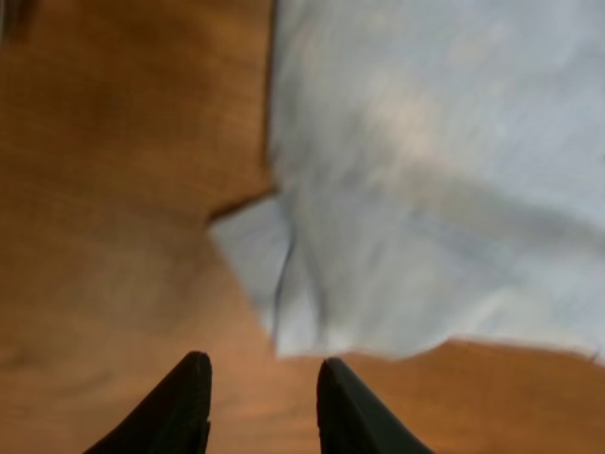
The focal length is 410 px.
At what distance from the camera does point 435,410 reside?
0.22 m

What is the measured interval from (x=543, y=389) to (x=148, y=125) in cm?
23.2

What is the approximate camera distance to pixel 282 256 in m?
0.17

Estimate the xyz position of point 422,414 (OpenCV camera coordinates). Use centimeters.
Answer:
(6.2, 9.8, 21.9)

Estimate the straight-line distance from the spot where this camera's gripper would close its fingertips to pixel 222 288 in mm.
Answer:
83

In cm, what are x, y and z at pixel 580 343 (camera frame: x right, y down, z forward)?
(13.7, 5.8, 21.2)

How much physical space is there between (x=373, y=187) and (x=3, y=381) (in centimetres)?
18.7

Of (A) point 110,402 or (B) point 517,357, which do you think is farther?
(B) point 517,357

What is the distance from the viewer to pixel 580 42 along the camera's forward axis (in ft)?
0.51

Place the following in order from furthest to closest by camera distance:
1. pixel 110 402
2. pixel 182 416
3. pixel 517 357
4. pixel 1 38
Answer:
1. pixel 517 357
2. pixel 110 402
3. pixel 1 38
4. pixel 182 416

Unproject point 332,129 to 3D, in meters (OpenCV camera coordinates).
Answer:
(0.011, -0.036, 0.154)

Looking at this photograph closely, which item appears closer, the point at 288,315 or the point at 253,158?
the point at 253,158

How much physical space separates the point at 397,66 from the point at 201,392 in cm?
12.4

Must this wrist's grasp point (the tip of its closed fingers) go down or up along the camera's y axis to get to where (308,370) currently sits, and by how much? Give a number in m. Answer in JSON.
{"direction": "down", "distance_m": 0.035}

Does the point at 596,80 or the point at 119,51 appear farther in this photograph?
the point at 596,80

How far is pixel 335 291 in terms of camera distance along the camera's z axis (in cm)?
18.1

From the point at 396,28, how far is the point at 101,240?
13.5 centimetres

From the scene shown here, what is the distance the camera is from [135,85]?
0.14m

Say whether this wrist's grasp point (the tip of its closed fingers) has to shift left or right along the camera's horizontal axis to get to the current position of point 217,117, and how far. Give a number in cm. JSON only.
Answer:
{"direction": "left", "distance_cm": 2.2}

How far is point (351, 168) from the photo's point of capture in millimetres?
161

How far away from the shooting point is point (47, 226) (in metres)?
0.15

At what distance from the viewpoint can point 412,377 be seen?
0.21 meters

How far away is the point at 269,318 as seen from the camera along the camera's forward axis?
0.18 metres

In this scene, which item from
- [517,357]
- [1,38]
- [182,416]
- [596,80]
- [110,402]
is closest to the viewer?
[182,416]

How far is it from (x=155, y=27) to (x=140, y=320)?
118 mm

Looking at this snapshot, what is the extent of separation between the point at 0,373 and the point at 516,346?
0.24 metres

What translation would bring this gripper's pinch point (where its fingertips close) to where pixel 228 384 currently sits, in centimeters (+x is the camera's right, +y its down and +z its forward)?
(-2.6, 4.1, 9.9)
